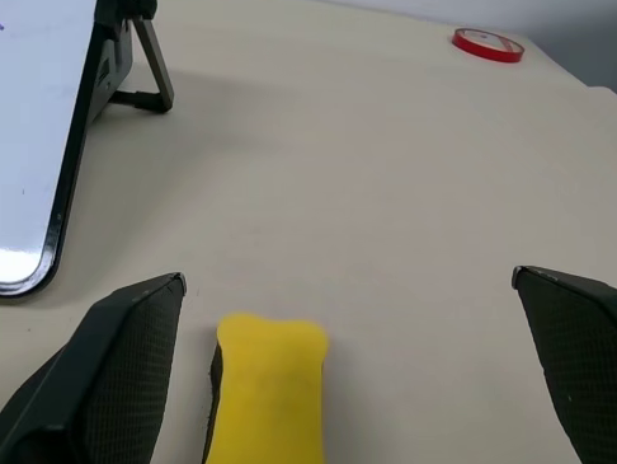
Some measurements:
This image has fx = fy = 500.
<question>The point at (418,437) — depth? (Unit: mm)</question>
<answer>157 mm</answer>
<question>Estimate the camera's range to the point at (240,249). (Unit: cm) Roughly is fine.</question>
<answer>22 cm</answer>
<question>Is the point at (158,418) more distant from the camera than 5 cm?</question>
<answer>yes</answer>
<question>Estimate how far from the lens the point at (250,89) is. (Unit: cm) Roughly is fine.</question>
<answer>35 cm</answer>
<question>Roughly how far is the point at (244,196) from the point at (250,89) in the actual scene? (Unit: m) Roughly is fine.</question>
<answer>0.13 m</answer>
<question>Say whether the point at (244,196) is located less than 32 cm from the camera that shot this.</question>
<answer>yes</answer>
